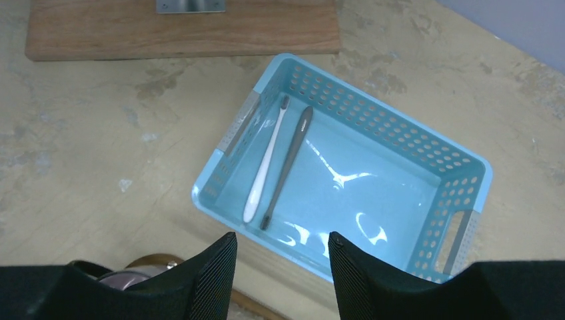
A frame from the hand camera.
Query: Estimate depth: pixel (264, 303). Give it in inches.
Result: 14.0 in
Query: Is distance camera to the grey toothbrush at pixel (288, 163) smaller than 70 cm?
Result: yep
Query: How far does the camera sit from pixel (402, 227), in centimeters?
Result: 39.7 cm
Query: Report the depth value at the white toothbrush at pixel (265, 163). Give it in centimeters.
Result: 39.1 cm
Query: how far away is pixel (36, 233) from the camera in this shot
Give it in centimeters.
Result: 35.3 cm
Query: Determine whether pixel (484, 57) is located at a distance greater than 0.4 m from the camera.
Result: yep
